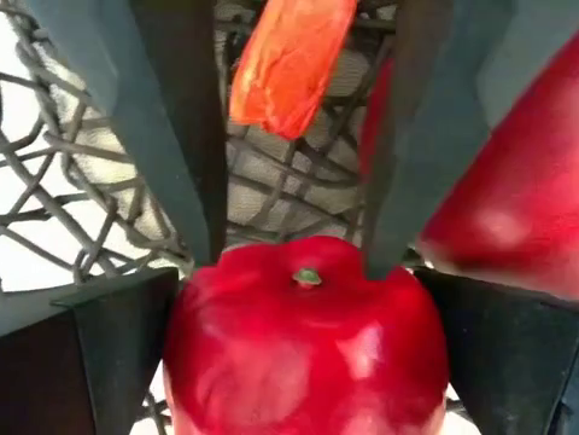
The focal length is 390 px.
(1) Estimate the distance between the camera and the red apple at 303,332.
Options: 8.3 cm | 5.2 cm
Solution: 8.3 cm
(2) How far is the spot at pixel 77,317 from me, looking through this camera?
Options: 41.0 cm | 6.2 cm | 21.8 cm | 11.6 cm
Solution: 6.2 cm
(3) Is the spot at pixel 290,351 nearer to the point the photo was taken from than the spot at pixel 272,197?
Options: Yes | No
Solution: Yes
(4) Looking at this photo, what's the depth of the spot at pixel 82,58?
Options: 6.0 cm | 25.1 cm | 12.2 cm | 51.4 cm
Solution: 6.0 cm
(5) Please report the distance between the lens and the spot at pixel 72,344.
Options: 2.8 cm | 6.1 cm | 0.6 cm | 1.3 cm
Solution: 6.1 cm
